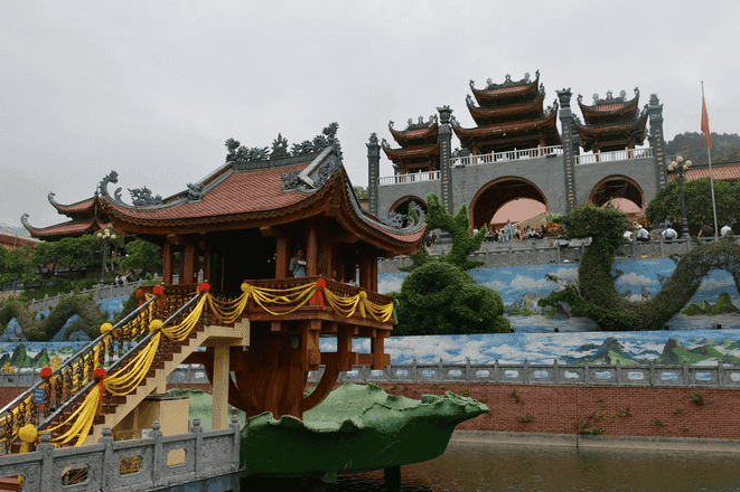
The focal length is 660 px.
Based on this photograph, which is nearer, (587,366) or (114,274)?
(587,366)

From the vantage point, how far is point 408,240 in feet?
50.8

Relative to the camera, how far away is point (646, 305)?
83.3ft

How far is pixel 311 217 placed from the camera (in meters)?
12.4

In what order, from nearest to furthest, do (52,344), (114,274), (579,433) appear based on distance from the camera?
(579,433), (52,344), (114,274)

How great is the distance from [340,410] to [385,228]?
4.33 metres

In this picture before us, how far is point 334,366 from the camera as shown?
14034mm

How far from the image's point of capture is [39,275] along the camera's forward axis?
146 ft

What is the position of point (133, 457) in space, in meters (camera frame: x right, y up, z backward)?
(-3.39, -3.04, -9.48)

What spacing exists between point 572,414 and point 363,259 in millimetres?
9692

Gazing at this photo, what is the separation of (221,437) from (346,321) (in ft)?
10.7

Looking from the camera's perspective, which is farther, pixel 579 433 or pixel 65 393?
pixel 579 433

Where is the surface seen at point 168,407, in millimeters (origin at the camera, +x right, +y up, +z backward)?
(-3314, -2658, -10863)

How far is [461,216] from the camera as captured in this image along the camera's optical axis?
32.0 metres

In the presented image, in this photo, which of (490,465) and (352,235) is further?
(490,465)

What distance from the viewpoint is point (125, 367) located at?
9883 mm

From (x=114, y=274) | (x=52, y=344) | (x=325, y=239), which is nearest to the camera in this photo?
(x=325, y=239)

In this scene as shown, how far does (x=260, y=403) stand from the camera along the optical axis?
13650 mm

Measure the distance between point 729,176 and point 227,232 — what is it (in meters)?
39.2

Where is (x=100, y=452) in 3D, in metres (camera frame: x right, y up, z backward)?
(-3.43, -2.62, -8.38)

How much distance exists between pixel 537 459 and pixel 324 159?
10327mm

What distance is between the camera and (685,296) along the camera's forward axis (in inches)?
999

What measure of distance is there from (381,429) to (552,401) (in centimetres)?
1072
